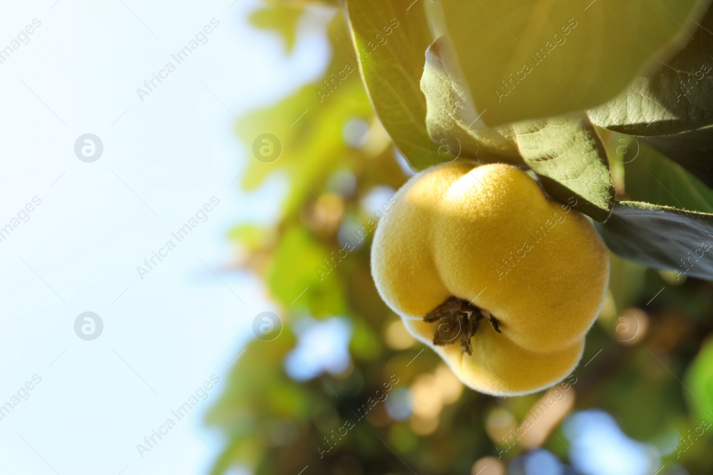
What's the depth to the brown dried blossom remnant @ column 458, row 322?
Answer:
~26.9cm.
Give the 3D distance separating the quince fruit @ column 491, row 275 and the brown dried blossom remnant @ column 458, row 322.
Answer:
~4.2cm.
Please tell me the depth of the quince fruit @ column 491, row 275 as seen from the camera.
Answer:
~23.2cm.
